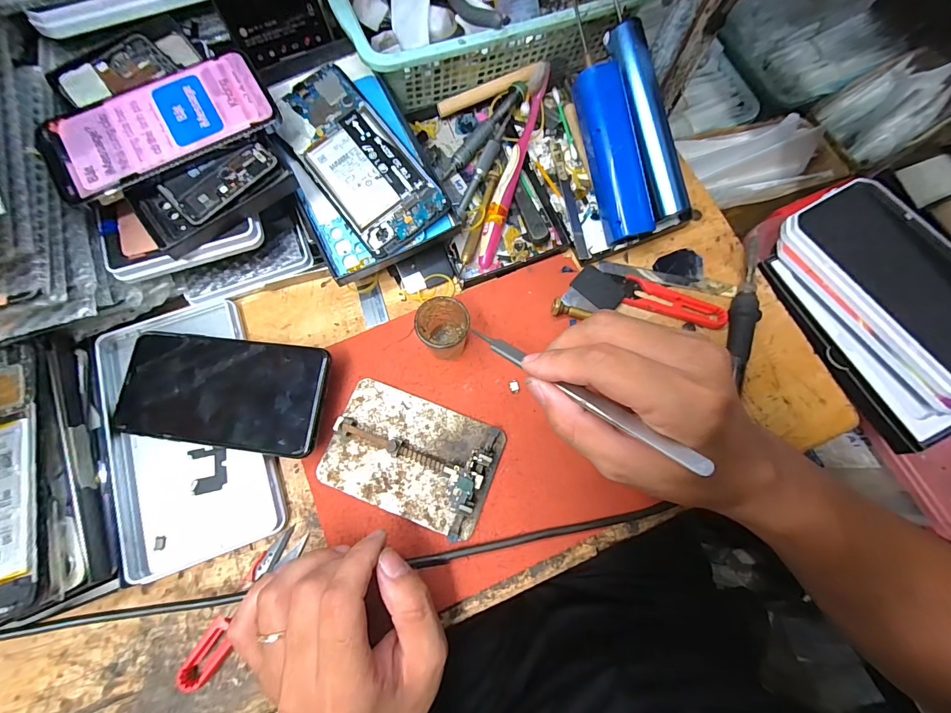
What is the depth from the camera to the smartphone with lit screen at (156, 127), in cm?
26.9
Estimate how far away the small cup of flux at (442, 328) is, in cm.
29.6
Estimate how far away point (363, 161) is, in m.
0.303
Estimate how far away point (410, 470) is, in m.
0.276
